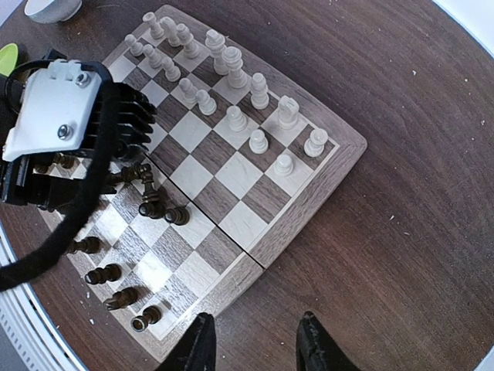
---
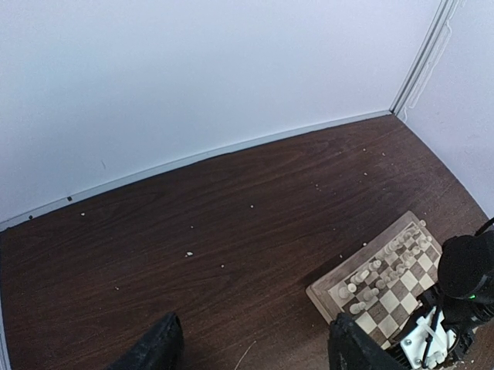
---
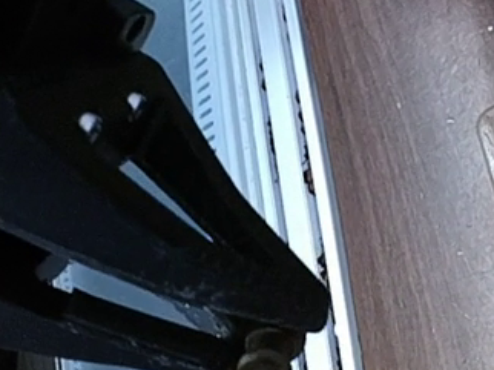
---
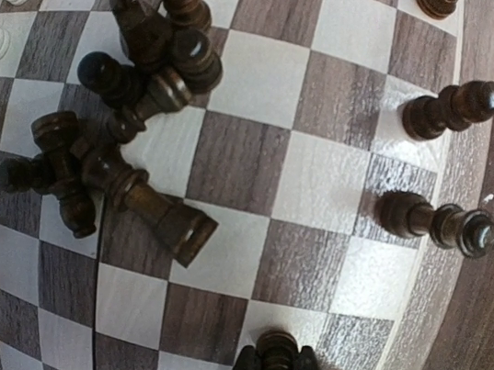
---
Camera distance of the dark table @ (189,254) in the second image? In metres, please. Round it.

0.39

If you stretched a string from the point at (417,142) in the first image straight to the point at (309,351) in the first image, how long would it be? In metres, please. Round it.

0.25

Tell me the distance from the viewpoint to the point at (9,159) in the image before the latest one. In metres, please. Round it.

0.08

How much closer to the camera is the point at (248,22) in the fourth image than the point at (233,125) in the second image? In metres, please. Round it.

0.42

